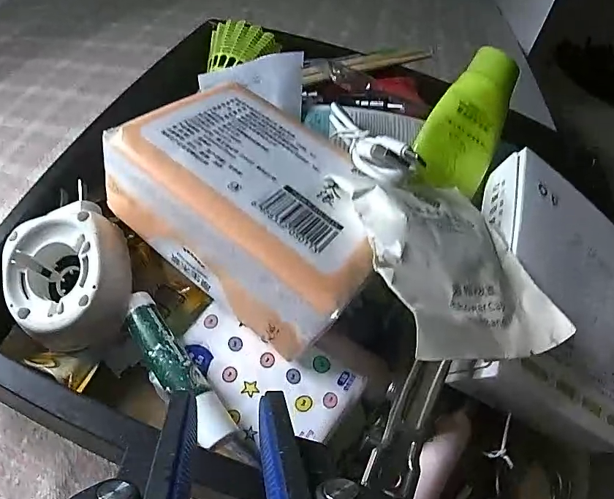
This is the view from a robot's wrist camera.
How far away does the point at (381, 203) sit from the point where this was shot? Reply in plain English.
About 160 mm from the camera.

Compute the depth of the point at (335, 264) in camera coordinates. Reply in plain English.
Roughly 152 mm from the viewpoint.

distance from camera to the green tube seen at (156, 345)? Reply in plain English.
Estimated at 163 mm.

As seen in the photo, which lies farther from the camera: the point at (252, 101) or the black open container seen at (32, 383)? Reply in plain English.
Farther: the point at (252, 101)

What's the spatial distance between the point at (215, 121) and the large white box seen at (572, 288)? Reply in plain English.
Best guess: 178 mm.

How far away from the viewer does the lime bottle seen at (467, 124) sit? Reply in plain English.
Looks like 221 mm.

